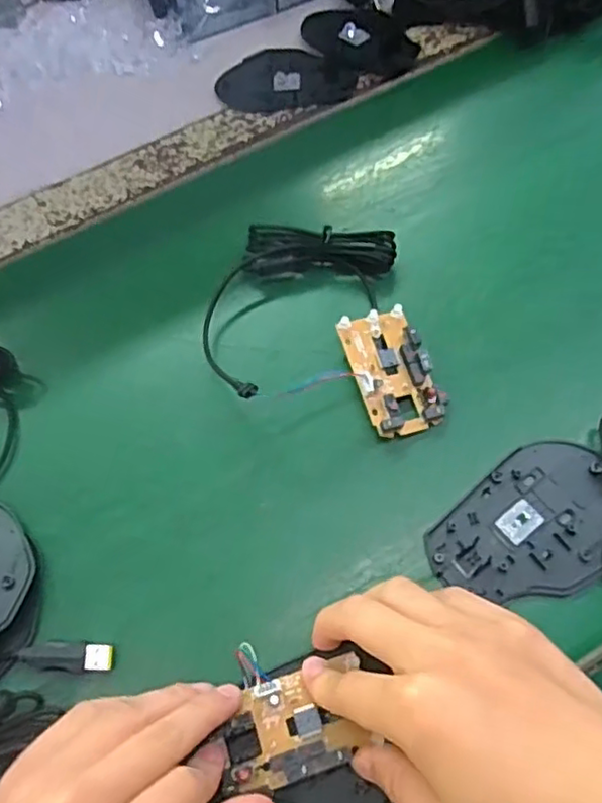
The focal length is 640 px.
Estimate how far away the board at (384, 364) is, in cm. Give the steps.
Endpoints: (369, 311), (415, 434)
Real span ~ 7.9 cm
Span in the image = sqrt((415 - 369)**2 + (434 - 311)**2) = 131 px
Distance = focal length * real span / span in the image = 640 * 7.9 / 131 = 38.6 cm
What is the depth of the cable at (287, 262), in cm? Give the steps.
Endpoints: (211, 369), (393, 232)
Real span ~ 14.3 cm
Span in the image = sqrt((393 - 211)**2 + (369 - 232)**2) = 228 px
Distance = focal length * real span / span in the image = 640 * 14.3 / 228 = 40.1 cm
